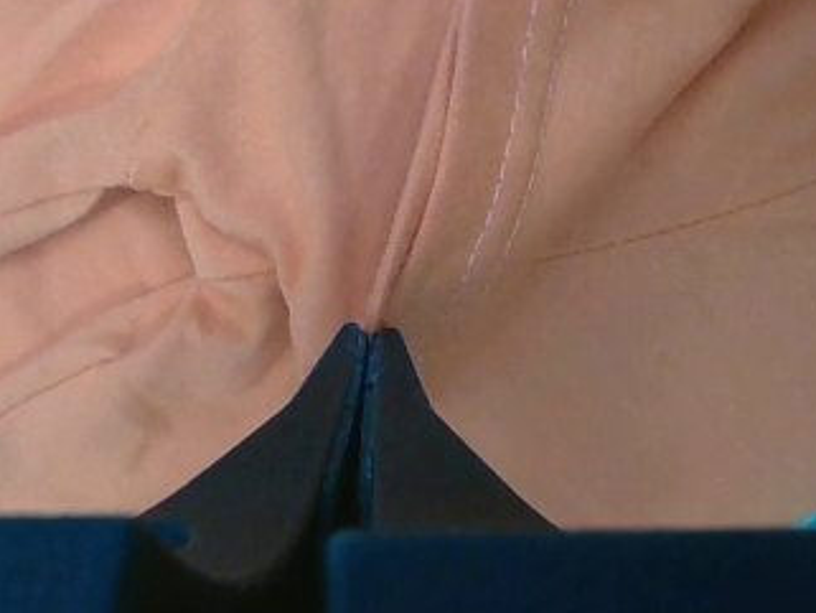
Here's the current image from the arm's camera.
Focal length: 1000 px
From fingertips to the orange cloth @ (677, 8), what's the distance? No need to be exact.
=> 7cm
